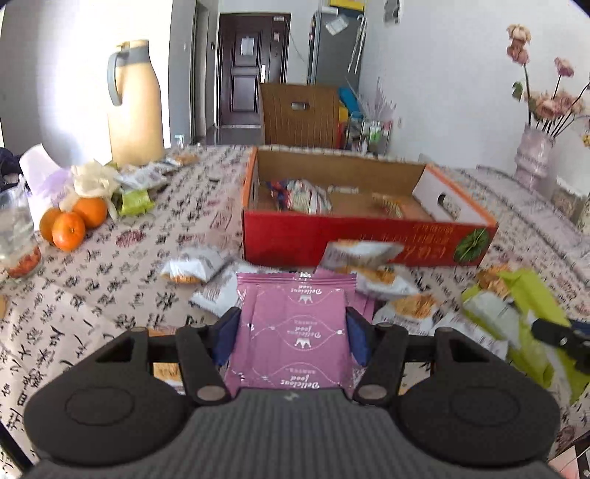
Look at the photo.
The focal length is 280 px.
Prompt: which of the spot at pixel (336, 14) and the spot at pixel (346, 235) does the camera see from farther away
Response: the spot at pixel (336, 14)

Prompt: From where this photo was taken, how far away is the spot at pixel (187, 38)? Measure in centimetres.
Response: 236 centimetres

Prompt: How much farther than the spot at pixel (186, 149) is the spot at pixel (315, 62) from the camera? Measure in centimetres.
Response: 188 centimetres

